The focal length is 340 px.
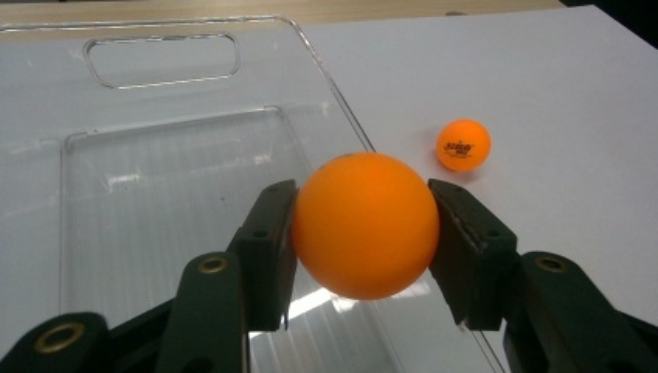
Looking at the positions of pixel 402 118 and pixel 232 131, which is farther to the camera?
pixel 402 118

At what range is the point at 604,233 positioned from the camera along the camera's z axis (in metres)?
0.27

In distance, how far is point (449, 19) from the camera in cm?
41.8

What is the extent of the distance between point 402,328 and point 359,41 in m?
0.28

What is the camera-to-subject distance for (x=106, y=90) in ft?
0.83

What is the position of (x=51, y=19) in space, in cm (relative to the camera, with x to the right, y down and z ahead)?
(-26.4, -15.9, 31.9)

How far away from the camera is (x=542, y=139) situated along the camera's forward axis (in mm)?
317

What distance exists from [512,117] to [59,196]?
0.37m

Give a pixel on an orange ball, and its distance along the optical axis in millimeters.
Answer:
(365, 226), 70 millimeters

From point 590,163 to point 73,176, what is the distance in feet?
1.36

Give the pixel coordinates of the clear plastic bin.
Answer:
(177,140)

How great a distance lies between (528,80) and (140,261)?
0.41 metres

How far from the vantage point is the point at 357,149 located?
17.1 centimetres

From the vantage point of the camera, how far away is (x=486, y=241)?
6.2 cm

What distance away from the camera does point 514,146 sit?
11.95 inches

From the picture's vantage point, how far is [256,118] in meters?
0.27

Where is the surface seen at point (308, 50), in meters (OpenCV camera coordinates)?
(-0.013, -0.083, 0.206)

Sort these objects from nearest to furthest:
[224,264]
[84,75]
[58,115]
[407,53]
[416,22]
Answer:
[224,264] < [58,115] < [84,75] < [407,53] < [416,22]
